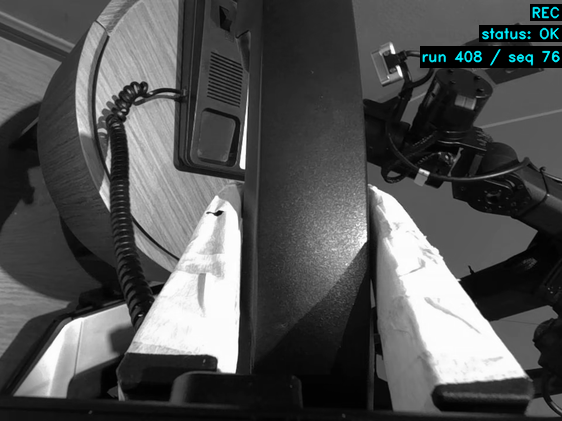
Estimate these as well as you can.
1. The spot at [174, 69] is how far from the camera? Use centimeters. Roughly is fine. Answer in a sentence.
Its depth is about 44 centimeters.
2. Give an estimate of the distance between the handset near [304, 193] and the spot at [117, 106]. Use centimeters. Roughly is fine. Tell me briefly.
34 centimeters
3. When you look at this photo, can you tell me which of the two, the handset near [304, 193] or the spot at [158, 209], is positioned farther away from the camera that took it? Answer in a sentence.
That's the spot at [158, 209].
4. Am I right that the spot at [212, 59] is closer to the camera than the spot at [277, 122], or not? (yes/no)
no
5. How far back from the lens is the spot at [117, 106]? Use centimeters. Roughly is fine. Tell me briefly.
About 38 centimeters from the camera.
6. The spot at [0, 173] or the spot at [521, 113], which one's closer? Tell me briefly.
The spot at [0, 173], it seems.
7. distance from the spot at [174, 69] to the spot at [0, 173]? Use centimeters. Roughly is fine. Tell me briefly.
Straight line: 58 centimeters.
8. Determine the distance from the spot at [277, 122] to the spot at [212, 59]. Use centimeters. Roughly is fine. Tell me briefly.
Close to 35 centimeters.
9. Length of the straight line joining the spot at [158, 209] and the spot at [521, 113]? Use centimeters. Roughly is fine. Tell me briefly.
Looks like 87 centimeters.
